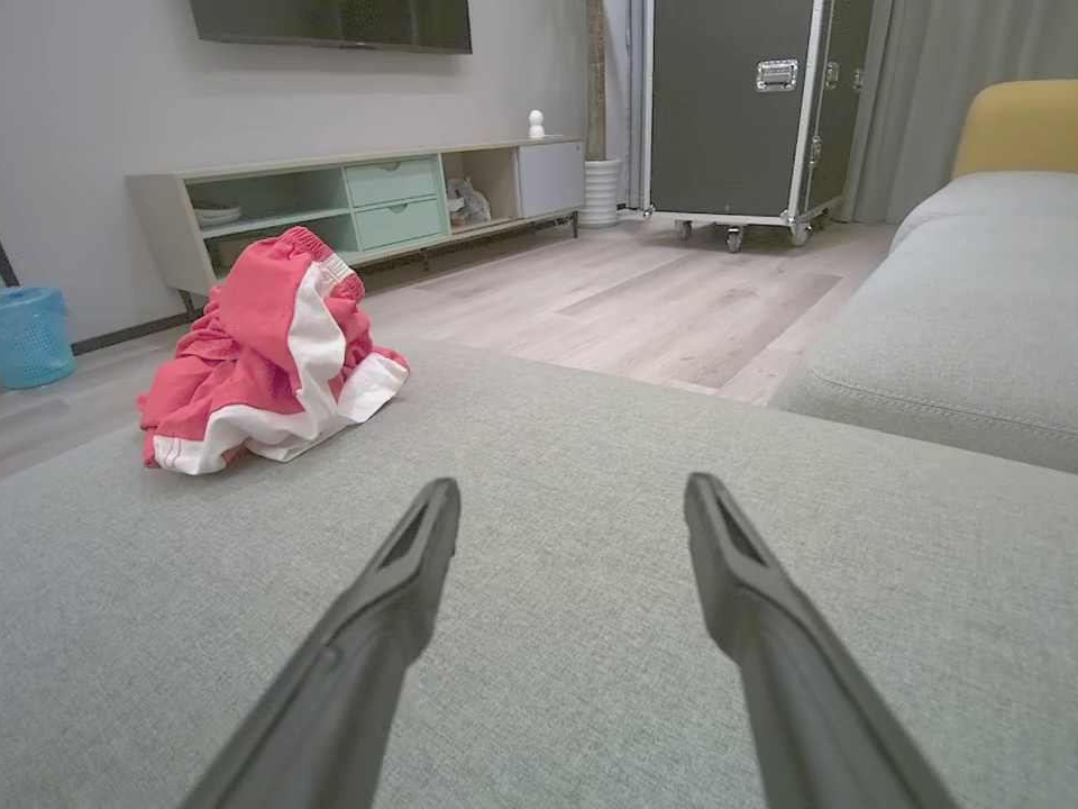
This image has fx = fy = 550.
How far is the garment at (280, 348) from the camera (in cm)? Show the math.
Real span: about 16.8 cm
Opposite edges: (141, 427), (361, 303)
Span in pixels = sqrt((361 - 141)^2 + (427 - 303)^2) = 253 px
Depth = focal length * real span / span in pixels = 550 * 16.8 / 253 = 36.5 cm
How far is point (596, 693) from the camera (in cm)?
19.9
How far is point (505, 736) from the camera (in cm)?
18.9
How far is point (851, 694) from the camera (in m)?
0.066
